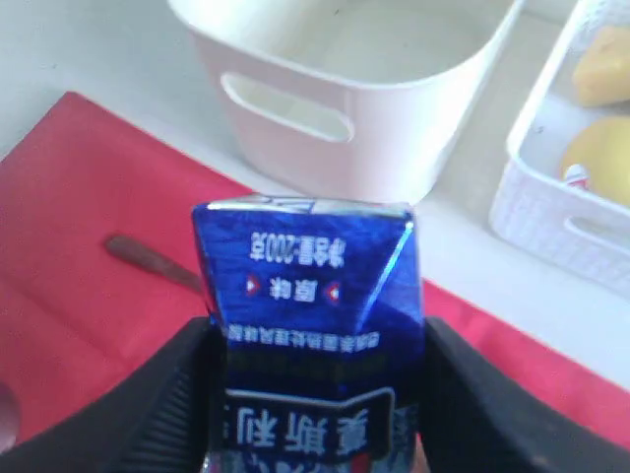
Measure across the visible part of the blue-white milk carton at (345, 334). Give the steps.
True span ≈ 4.1 cm
Edge pixels: (222, 334), (424, 334)
Apparent span = 424 - 222 = 202 px
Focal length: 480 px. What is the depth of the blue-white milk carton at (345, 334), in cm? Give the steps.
Depth = focal length · true span / apparent span = 480 · 4.1 / 202 = 9.7 cm
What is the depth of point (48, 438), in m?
0.068
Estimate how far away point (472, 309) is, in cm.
30.0
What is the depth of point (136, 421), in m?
0.073
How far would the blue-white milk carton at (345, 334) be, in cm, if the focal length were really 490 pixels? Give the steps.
Depth = focal length · true span / apparent span = 490 · 4.1 / 202 = 9.9 cm
